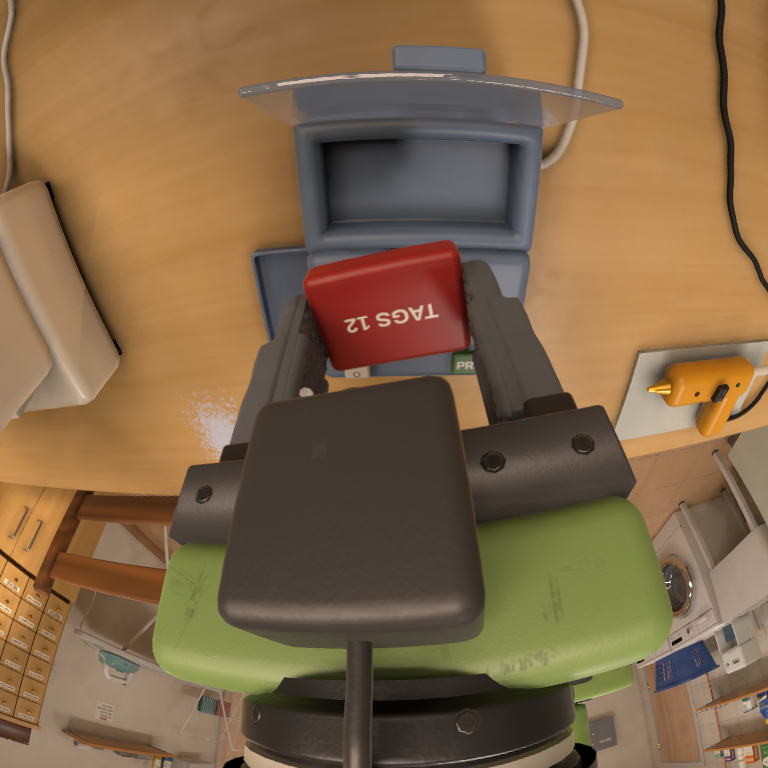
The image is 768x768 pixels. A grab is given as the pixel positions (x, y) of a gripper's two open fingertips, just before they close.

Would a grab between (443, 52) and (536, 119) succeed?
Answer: No

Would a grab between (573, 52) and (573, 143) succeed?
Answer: No

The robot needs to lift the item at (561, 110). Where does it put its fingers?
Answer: [[430, 32], [430, 128]]

